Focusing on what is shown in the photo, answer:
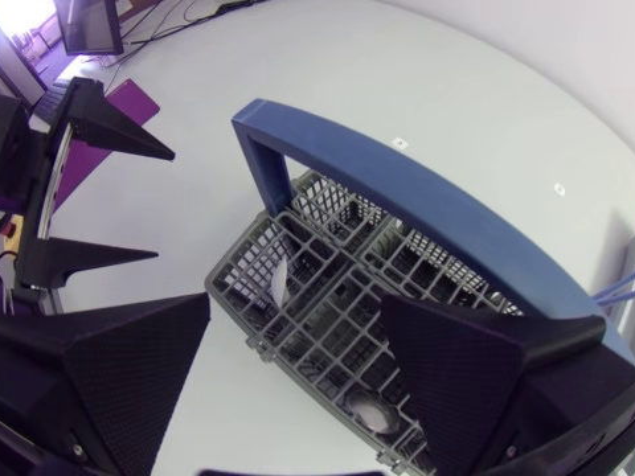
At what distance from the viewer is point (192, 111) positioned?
43.8 centimetres

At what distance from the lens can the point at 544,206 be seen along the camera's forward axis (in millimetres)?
295

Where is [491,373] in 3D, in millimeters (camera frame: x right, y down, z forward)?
(38, 30, 53)

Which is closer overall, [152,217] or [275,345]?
[275,345]

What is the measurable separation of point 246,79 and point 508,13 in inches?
20.36

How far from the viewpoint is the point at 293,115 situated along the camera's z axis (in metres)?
0.106

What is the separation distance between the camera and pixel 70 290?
32.5 cm

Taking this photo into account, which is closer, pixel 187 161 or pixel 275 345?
pixel 275 345

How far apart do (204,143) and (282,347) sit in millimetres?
342

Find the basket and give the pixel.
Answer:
[324,304]

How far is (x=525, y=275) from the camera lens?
0.217ft

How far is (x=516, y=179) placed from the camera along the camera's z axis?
315mm

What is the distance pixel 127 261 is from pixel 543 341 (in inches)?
7.93

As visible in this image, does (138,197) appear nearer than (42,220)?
No

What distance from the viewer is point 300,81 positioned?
43.1 centimetres

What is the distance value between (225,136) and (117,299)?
0.269 m

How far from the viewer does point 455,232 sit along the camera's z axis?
75mm

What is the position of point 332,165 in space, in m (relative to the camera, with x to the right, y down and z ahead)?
(0.005, -0.023, 0.093)

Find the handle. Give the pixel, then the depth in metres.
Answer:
[418,198], 0.082 metres
